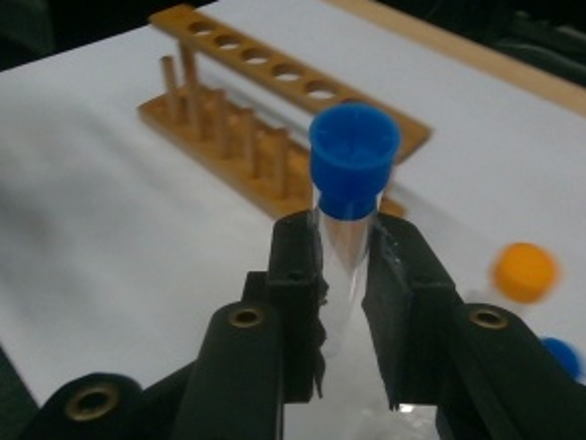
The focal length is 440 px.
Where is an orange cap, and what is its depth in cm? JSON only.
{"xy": [528, 268], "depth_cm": 15.4}
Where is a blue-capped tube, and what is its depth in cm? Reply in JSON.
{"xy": [354, 131], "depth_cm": 6.7}
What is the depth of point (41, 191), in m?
0.332
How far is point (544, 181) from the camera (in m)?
0.368
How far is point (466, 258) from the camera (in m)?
0.310
